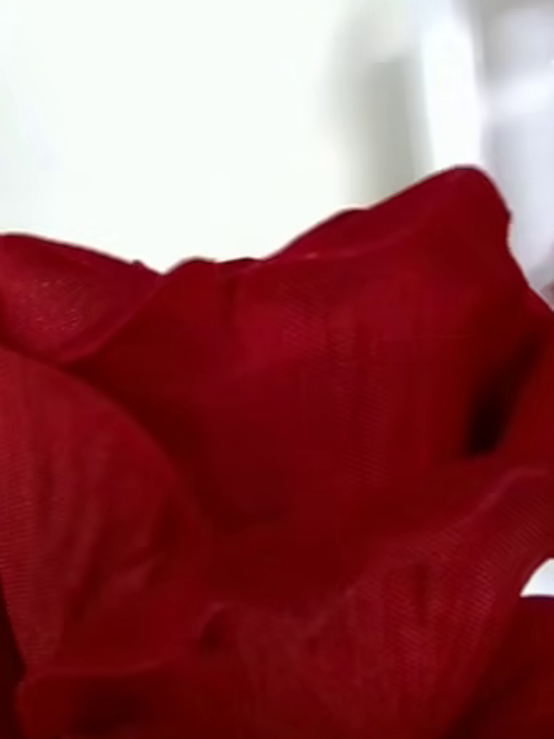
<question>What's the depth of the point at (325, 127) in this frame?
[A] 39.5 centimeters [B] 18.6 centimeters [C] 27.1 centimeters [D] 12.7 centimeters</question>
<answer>[C] 27.1 centimeters</answer>
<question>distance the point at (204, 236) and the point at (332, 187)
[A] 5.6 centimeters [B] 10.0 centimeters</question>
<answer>[A] 5.6 centimeters</answer>
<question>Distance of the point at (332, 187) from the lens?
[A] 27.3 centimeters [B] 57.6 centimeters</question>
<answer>[A] 27.3 centimeters</answer>
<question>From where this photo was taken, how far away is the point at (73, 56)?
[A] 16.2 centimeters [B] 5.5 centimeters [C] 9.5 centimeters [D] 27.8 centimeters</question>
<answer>[D] 27.8 centimeters</answer>
